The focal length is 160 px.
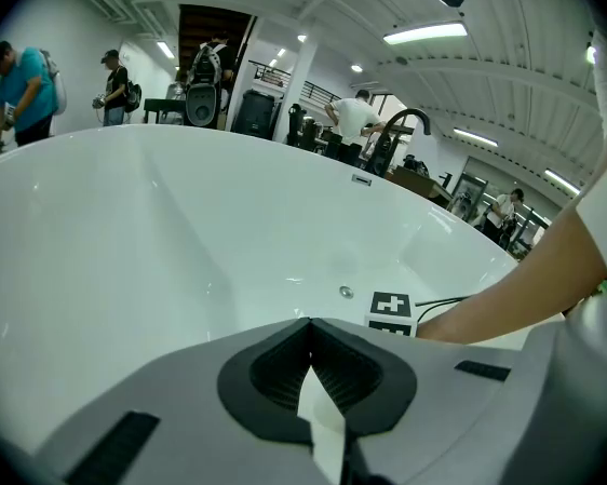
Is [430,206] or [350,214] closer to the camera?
[350,214]

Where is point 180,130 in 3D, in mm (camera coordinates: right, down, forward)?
(-288, -261, 283)

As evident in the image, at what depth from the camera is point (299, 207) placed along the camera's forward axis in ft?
1.705

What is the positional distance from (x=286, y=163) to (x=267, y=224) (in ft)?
0.621

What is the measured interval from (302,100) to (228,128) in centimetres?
628.4

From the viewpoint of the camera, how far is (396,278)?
87.3cm

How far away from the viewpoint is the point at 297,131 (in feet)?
6.792

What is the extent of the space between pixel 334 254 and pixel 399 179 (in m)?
1.332

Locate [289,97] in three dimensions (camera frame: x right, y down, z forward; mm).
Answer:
(-229, -2315, 2084)

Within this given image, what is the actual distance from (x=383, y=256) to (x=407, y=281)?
8.69 inches

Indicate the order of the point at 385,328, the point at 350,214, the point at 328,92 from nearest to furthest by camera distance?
the point at 385,328, the point at 350,214, the point at 328,92

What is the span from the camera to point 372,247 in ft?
2.612

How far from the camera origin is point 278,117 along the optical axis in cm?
234.8

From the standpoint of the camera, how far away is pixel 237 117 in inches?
91.80

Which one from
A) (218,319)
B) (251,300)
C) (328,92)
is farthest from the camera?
(328,92)

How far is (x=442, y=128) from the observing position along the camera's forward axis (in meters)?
3.331

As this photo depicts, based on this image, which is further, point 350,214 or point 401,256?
point 401,256

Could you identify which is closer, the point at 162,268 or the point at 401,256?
the point at 162,268

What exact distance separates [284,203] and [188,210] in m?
0.270

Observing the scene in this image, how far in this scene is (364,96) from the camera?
1.716m

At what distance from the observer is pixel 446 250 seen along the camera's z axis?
78.6 centimetres

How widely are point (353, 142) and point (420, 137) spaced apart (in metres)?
4.892

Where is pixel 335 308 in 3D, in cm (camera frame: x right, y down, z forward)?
(11.9, 24.8, 58.2)
